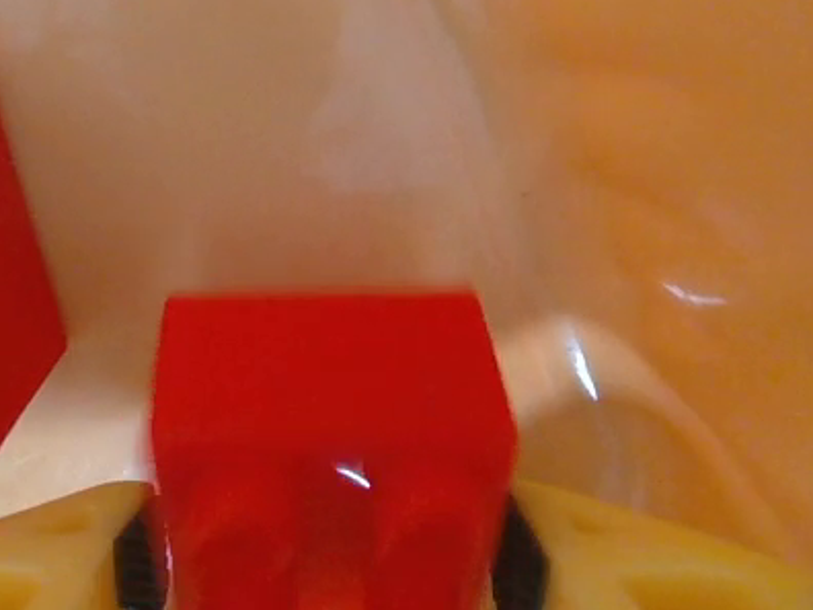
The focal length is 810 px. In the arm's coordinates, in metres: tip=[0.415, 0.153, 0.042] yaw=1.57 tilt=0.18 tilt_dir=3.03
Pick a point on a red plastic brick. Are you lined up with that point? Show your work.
Red plastic brick: at (331, 407)
Going straight down, the gripper lands at: (331, 519)
Error right in the picture ≈ 0.000 m
Error up in the picture ≈ 0.020 m
Picture right, in the arm's axes = (cos(yaw), sin(yaw)) = (cos(1.57), sin(1.57)) = (0.001, 1.000)
Picture up, in the arm's axes = (-sin(yaw), cos(yaw)) = (-1.000, 0.001)
Move = error right * picture right + error up * picture up = 0.000 * (0.001, 1.000) + 0.020 * (-1.000, 0.001) = (-0.020, 0.000) m
Target = tip + move = (0.415, 0.153) + (-0.020, 0.000) = (0.395, 0.153) m
Distance to move = sqrt((-0.020)^2 + 0.000^2) = 0.02000 m
Lined up (within 0.02 m)? 0.02000 >= 0.02, so no
